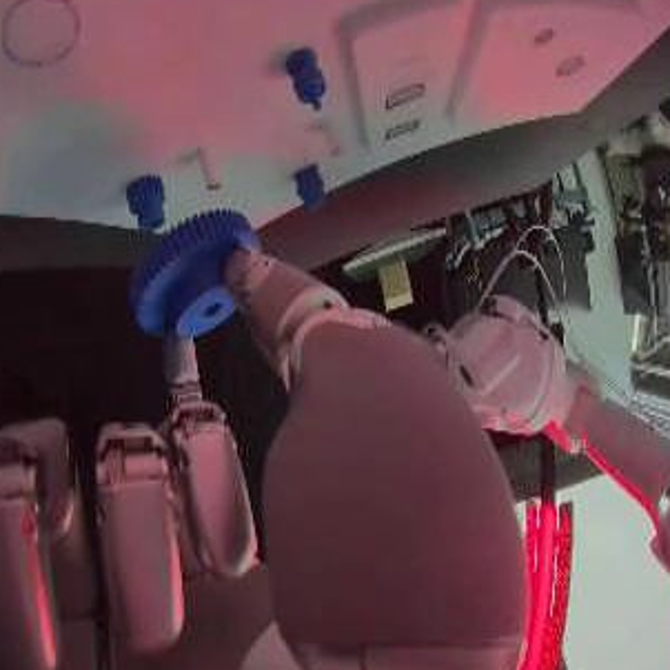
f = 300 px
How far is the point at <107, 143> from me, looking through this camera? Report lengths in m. Roughly 0.101 metres
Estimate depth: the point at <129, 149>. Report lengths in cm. Roughly 11.4 centimetres
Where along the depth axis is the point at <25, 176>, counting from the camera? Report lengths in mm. Roughly 80 millimetres
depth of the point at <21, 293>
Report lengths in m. Roughly 0.136 metres
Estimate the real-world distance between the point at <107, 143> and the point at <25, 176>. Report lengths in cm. Roughly 4.0 centimetres
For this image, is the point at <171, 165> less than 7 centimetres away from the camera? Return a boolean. False
